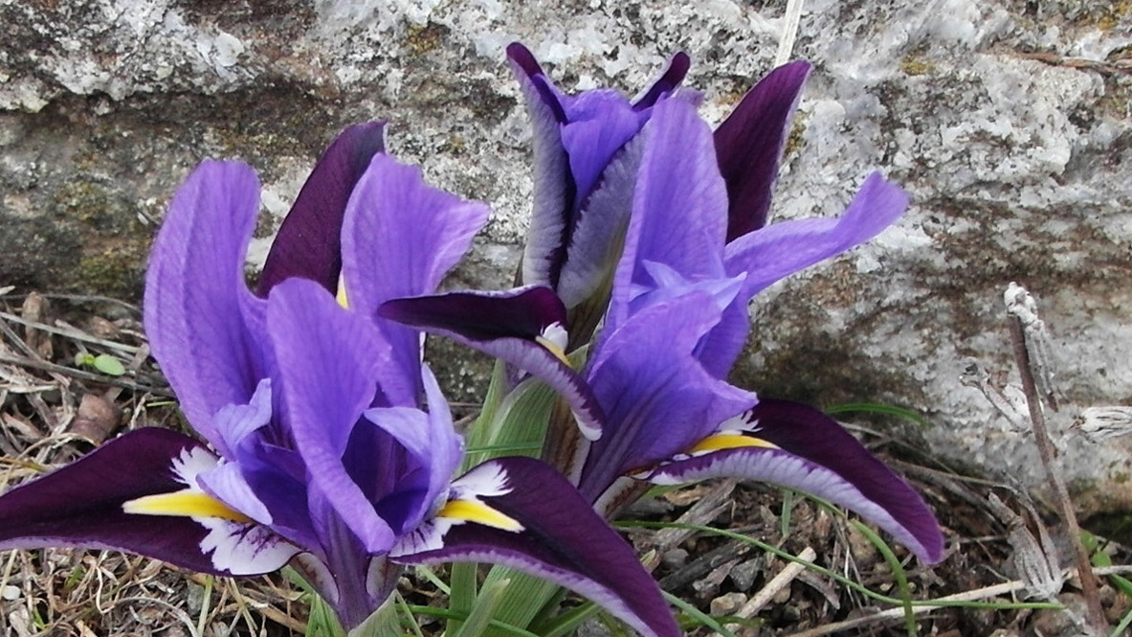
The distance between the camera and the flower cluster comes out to 16.6 centimetres.
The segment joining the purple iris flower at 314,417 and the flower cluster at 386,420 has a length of 0.7 centimetres.
